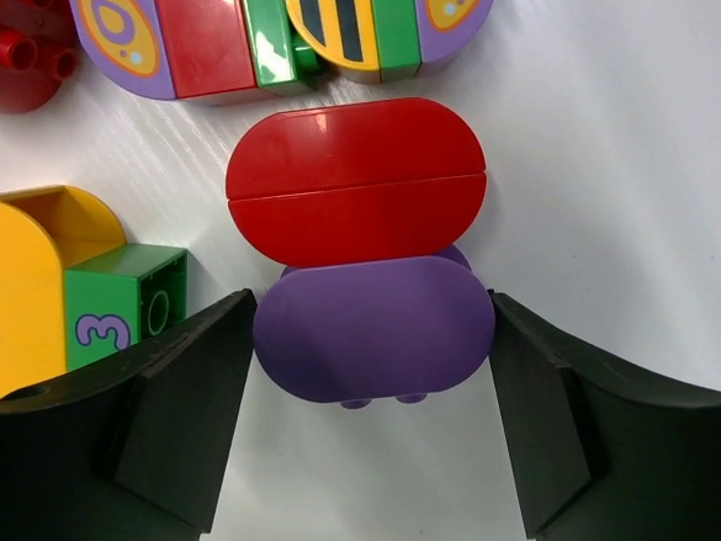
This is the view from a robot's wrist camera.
If the wrist camera rolled 180 degrees about its lens axis, on which side of the green brick at (122, 307) would the purple rounded lego at (374, 327) appear, left or right? -> Left.
If this photo were flipped upside down, would the red rounded lego at (356, 185) appear below the yellow brick at (28, 282)? -> Yes.
If someone accidentally deleted half the image and the yellow brick at (28, 282) survived, which half went, right or left? -> Right.
To carry the red rounded lego at (356, 185) over to the yellow brick at (28, 282), should the arm head toward the left side of the frame? -> Yes.
After mirroring the image left-to-right, is the green brick at (122, 307) on the right or left side? -> Right.
